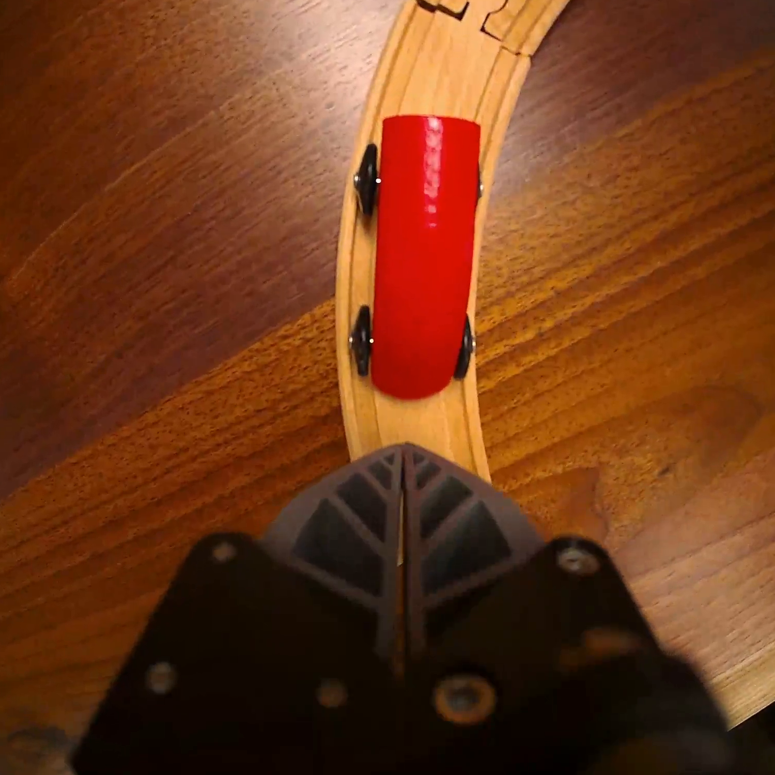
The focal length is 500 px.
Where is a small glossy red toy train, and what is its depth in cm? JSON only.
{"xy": [420, 186], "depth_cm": 10.8}
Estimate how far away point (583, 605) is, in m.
0.07
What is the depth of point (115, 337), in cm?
15.0
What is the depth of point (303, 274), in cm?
15.1
